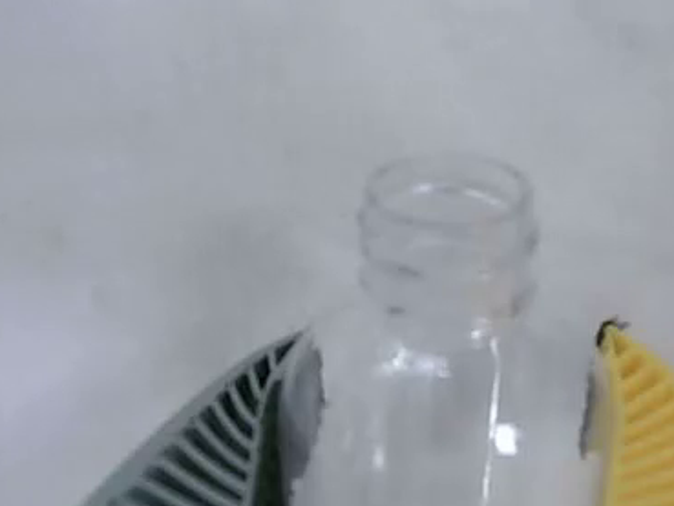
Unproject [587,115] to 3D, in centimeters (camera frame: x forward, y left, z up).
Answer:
(13.0, -4.1, 2.2)

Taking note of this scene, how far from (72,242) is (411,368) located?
0.062 metres

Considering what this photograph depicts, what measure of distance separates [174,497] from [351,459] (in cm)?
3.4

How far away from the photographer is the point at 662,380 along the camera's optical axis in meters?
0.125

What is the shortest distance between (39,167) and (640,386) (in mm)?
105

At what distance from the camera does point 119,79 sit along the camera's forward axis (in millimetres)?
139

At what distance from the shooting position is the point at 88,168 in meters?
0.144

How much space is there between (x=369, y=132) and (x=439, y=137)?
0.038ft

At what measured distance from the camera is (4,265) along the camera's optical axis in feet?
0.491

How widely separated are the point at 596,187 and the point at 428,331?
1.46 inches

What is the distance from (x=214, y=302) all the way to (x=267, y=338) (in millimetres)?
11

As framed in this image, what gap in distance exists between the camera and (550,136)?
13.2cm

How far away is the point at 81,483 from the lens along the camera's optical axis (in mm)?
158

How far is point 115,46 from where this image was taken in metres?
0.138

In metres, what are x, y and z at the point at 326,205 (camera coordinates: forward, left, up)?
(0.139, 0.002, 0.008)

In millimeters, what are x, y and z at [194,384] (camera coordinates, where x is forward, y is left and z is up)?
(150, 25, -23)

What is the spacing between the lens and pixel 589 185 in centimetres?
13.3

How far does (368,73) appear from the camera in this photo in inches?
5.26
